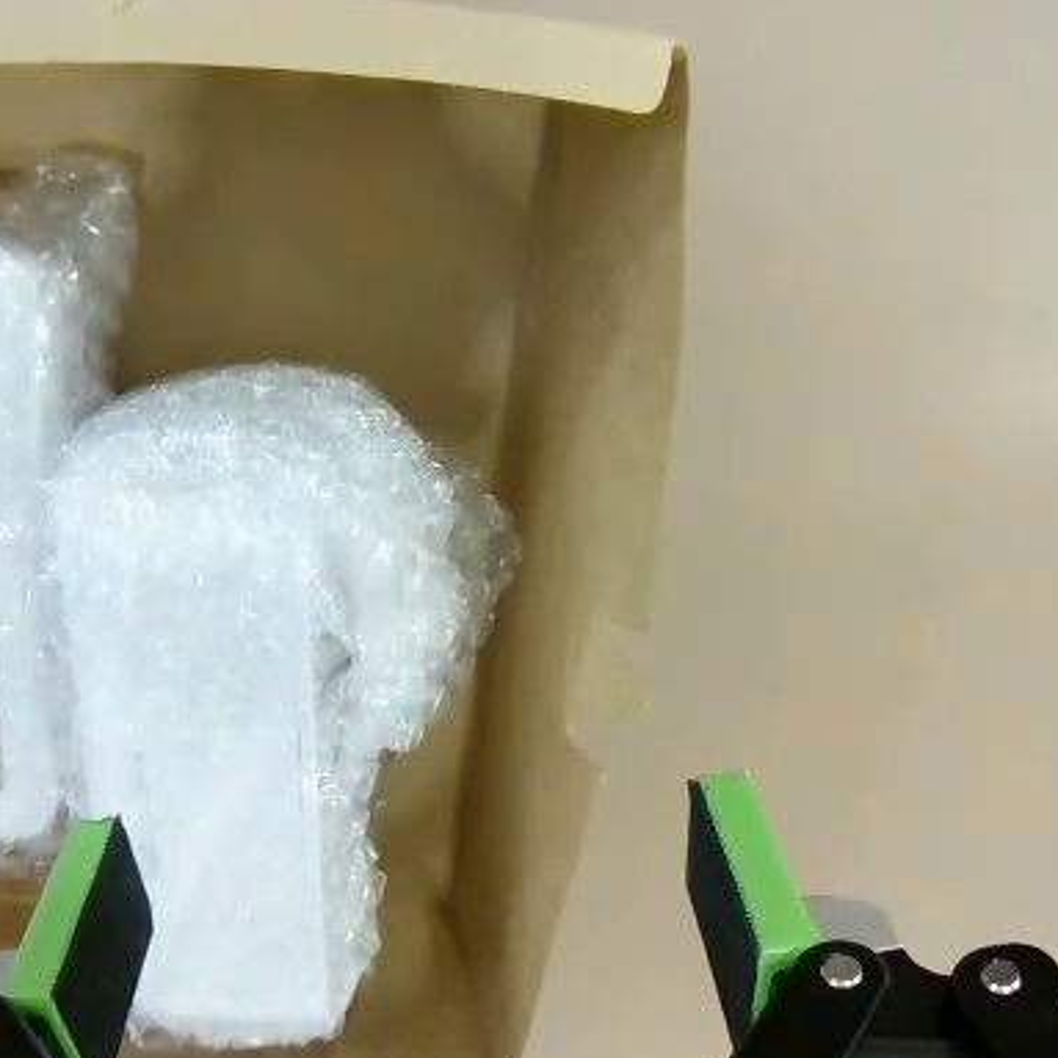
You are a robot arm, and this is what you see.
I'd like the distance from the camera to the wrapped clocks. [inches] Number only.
6.8
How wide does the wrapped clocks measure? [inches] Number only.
2.8
